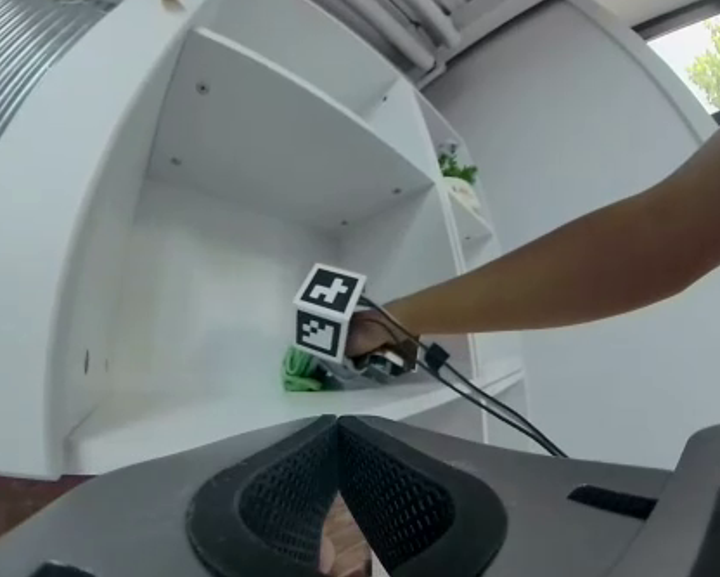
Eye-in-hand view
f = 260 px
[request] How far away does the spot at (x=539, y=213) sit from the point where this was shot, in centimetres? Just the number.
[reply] 84.0
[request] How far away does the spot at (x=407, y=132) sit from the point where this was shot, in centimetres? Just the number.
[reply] 48.0
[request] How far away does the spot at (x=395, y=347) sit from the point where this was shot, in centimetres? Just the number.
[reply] 32.8
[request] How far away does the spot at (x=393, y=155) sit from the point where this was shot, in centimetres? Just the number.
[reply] 35.2
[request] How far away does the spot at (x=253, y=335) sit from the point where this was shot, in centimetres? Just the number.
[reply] 37.5
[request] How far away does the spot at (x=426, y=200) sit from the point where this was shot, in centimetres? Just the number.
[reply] 43.1
